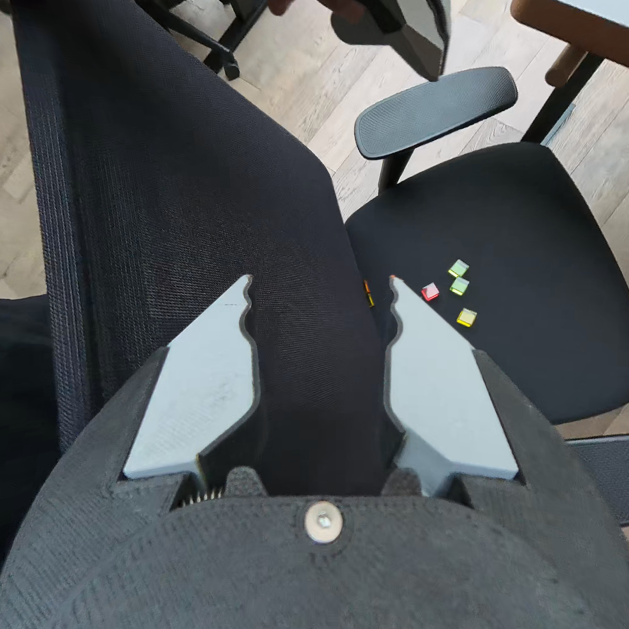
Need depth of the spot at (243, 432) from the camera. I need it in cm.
7.0 centimeters

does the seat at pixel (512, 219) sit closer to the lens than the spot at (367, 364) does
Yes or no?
no

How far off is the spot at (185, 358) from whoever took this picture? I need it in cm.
8.9 centimeters

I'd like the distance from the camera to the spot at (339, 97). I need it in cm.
119.2 centimeters

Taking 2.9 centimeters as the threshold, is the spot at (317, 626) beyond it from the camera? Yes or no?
yes

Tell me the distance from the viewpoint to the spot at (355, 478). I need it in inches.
10.8 inches

